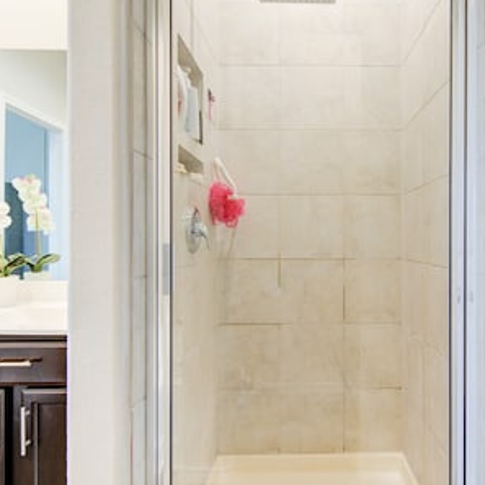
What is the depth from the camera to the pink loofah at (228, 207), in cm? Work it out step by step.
Edges: (226, 183), (227, 227)
Actual size across the view: about 19.6 cm
Size in pixels = sqrt((227 - 226)^2 + (227 - 183)^2) = 44 px
Focal length: about 500 px
Depth = focal length * actual size / size in pixels = 500 * 19.6 / 44 = 222.7 cm
